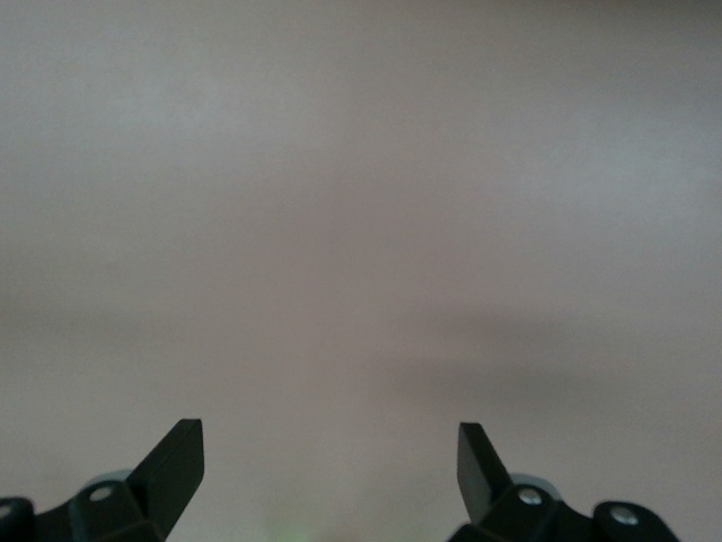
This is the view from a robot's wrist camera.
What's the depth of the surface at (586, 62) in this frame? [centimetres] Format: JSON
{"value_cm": 52.8}
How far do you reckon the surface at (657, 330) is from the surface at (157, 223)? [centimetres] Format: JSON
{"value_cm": 68.1}
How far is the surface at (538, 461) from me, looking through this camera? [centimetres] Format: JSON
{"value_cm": 62.4}
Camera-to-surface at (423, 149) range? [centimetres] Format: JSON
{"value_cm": 54.4}
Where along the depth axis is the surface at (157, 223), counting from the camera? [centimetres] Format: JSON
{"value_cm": 55.3}
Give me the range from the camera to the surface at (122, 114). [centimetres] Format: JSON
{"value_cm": 52.9}
